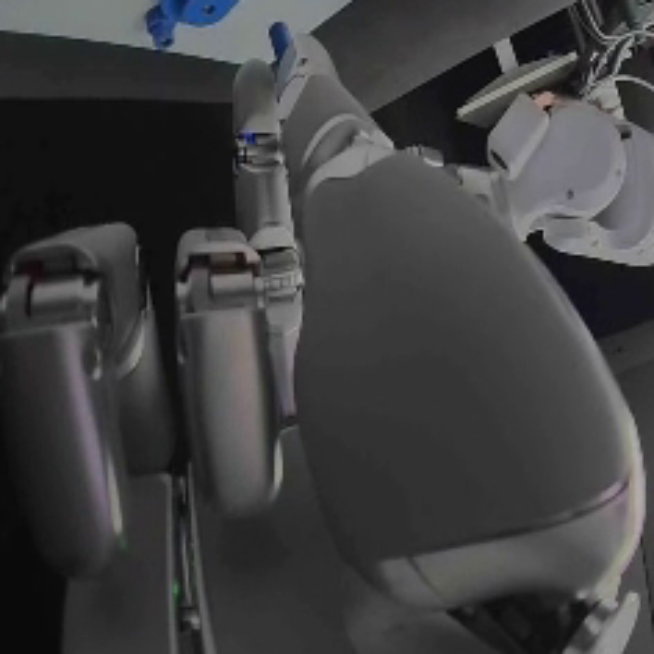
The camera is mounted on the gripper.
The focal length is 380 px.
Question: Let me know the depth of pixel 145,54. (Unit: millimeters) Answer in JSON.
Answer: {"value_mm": 256}

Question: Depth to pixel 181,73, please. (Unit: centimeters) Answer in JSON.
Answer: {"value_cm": 31.0}

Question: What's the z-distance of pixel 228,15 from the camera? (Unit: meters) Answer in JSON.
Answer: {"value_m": 0.244}

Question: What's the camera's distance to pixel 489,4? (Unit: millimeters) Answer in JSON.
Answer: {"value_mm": 397}

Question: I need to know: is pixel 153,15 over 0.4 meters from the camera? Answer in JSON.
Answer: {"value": false}

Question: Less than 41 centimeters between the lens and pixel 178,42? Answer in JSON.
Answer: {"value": true}

